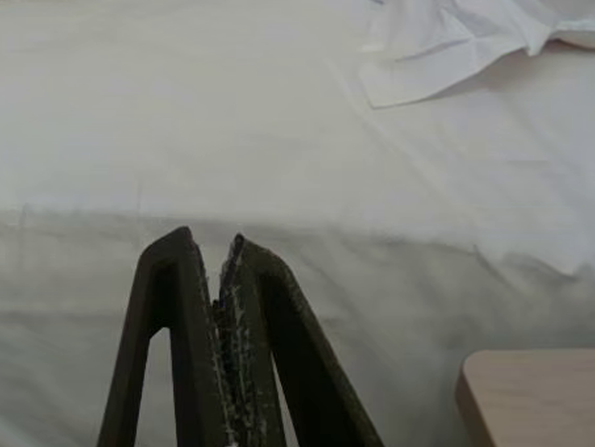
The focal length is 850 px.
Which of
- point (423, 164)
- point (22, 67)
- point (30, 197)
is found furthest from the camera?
point (22, 67)

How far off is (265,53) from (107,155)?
0.152m

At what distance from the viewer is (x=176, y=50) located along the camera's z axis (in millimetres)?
571

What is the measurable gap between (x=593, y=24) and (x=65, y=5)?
1.160 feet

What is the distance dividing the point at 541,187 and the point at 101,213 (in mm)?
234

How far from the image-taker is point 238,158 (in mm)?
475

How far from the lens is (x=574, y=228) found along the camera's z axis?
478 mm

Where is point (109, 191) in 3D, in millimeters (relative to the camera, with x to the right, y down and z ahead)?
(-100, -18, 449)

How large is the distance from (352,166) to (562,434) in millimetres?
171

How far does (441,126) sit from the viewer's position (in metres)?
0.504

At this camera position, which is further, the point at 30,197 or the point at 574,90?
the point at 574,90

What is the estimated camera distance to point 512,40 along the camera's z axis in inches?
20.31

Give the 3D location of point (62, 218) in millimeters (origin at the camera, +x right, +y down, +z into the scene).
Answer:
(-124, -3, 439)

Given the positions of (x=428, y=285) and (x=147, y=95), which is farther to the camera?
(x=147, y=95)

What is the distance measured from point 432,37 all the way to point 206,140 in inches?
5.90

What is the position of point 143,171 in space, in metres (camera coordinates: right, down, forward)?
(-0.084, -0.028, 0.460)

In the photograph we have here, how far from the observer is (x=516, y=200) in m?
0.478

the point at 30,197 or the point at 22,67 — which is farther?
the point at 22,67

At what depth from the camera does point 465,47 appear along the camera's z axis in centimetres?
51.8

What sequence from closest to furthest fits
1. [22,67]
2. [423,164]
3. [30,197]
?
[30,197] < [423,164] < [22,67]

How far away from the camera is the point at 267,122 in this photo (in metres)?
0.498

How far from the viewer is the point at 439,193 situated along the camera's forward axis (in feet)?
1.552

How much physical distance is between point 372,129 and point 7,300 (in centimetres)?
22.4
